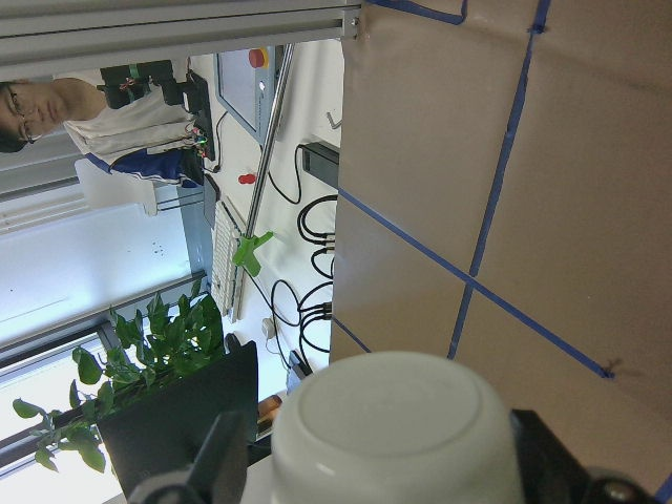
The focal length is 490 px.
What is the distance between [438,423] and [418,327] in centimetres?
52.6

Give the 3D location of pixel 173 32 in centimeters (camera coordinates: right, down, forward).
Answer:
(-14.2, -18.4, 41.0)

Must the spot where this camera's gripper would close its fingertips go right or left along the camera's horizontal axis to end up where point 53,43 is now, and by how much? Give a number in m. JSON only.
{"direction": "left", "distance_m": 0.229}

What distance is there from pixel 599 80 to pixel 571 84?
0.021 m

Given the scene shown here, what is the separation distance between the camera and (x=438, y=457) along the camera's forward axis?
0.108m

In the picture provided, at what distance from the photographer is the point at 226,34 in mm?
437

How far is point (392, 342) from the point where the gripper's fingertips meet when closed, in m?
0.545

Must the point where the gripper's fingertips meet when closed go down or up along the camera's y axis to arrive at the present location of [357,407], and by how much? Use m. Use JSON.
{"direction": "up", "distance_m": 0.020}

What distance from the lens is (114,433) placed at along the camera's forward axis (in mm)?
841

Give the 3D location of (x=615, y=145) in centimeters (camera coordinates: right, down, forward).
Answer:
(20.4, -7.7, 36.0)

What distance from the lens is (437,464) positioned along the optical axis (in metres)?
0.107

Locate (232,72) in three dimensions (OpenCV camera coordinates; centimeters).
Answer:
(-20.5, -33.2, 91.3)

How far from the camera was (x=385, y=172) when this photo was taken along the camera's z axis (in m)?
0.582

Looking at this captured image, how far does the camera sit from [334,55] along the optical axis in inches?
27.47

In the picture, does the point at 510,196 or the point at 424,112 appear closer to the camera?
the point at 510,196

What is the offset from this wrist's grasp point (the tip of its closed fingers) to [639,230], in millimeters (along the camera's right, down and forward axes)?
(215, -74, 207)

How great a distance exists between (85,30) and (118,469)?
2.632 feet

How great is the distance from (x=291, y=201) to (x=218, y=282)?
22.43 inches

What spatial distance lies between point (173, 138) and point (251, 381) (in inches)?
32.36

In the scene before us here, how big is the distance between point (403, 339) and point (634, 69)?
0.435 meters

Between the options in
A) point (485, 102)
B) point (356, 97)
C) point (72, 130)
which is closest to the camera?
point (485, 102)

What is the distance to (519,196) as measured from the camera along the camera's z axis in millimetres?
443

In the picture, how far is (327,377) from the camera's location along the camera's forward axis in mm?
132

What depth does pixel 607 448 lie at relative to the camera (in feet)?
1.502

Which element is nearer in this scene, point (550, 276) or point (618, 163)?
point (618, 163)

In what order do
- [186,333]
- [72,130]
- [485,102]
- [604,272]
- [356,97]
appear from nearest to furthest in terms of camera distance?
[604,272], [485,102], [356,97], [72,130], [186,333]

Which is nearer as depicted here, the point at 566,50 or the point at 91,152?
the point at 566,50
